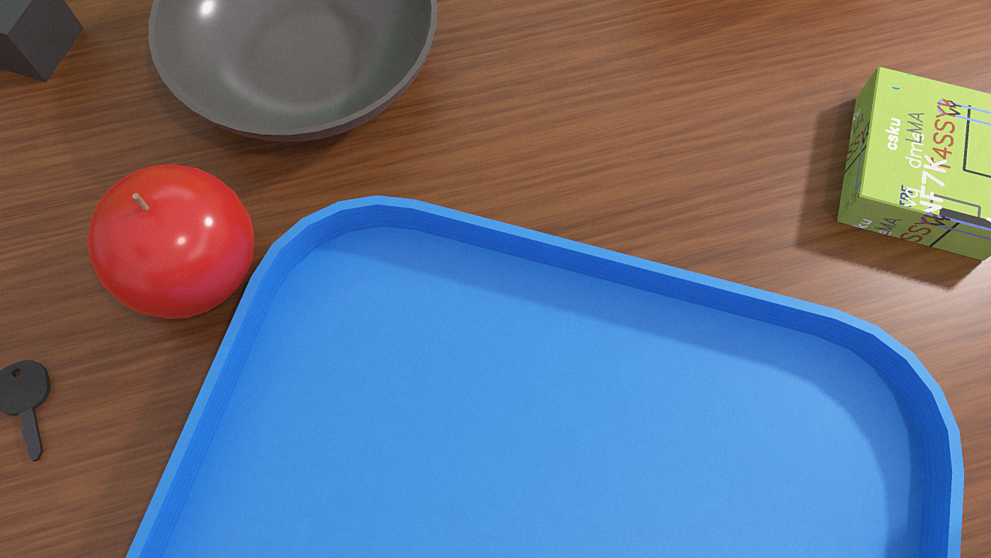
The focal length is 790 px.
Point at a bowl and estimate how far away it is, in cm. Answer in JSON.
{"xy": [289, 61], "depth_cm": 41.8}
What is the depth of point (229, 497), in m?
0.331
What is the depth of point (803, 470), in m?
0.337
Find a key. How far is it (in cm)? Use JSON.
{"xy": [25, 399], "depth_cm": 34.6}
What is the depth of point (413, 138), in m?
0.405
